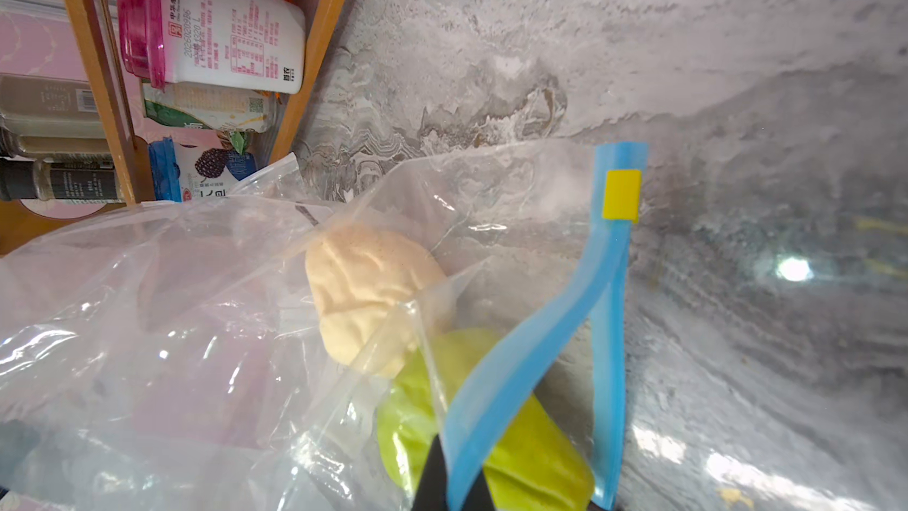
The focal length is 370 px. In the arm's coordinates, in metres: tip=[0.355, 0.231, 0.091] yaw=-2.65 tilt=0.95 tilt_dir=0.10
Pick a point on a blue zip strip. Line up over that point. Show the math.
Blue zip strip: at (612, 323)
Going straight down, the gripper lands at: (608, 368)
Offset right in the picture: about 0.001 m
Offset up in the picture: about 0.017 m
Picture right, in the arm's axes = (cos(yaw), sin(yaw)) = (cos(-2.65), sin(-2.65)) = (-0.882, -0.472)
Picture up, in the arm's axes = (-sin(yaw), cos(yaw)) = (0.472, -0.882)
Move = offset right * picture right + offset up * picture up = 0.001 * (-0.882, -0.472) + 0.017 * (0.472, -0.882) = (0.007, -0.015) m
New position = tip + move = (0.355, 0.231) + (0.007, -0.015) = (0.362, 0.216) m
Length of the move = sqrt(0.007^2 + (-0.015)^2) = 0.017 m
Lined up before the move (within 0.02 m)? 0.017 < 0.02, so yes
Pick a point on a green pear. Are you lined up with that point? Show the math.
Green pear: at (530, 464)
Going straight down, the gripper lands at: (608, 368)
Offset right in the picture: about -0.011 m
Offset up in the picture: about -0.031 m
Picture right, in the arm's axes = (cos(yaw), sin(yaw)) = (cos(-2.65), sin(-2.65)) = (-0.882, -0.472)
Picture up, in the arm's axes = (-sin(yaw), cos(yaw)) = (0.472, -0.882)
Move = offset right * picture right + offset up * picture up = -0.011 * (-0.882, -0.472) + (-0.031) * (0.472, -0.882) = (-0.005, 0.033) m
New position = tip + move = (0.355, 0.231) + (-0.005, 0.033) = (0.350, 0.264) m
Length of the move = sqrt((-0.005)^2 + 0.033^2) = 0.033 m
Lined up (within 0.02 m)? 0.033 >= 0.02, so no
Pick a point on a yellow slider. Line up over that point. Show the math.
Yellow slider: at (621, 194)
Going straight down, the gripper lands at: (608, 368)
Offset right in the picture: about 0.008 m
Offset up in the picture: about 0.062 m
Picture right, in the arm's axes = (cos(yaw), sin(yaw)) = (cos(-2.65), sin(-2.65)) = (-0.882, -0.472)
Picture up, in the arm's axes = (-sin(yaw), cos(yaw)) = (0.472, -0.882)
Move = offset right * picture right + offset up * picture up = 0.008 * (-0.882, -0.472) + 0.062 * (0.472, -0.882) = (0.022, -0.058) m
New position = tip + move = (0.355, 0.231) + (0.022, -0.058) = (0.377, 0.173) m
Length of the move = sqrt(0.022^2 + (-0.058)^2) = 0.062 m
Lined up before the move (within 0.02 m)? 0.062 >= 0.02, so no
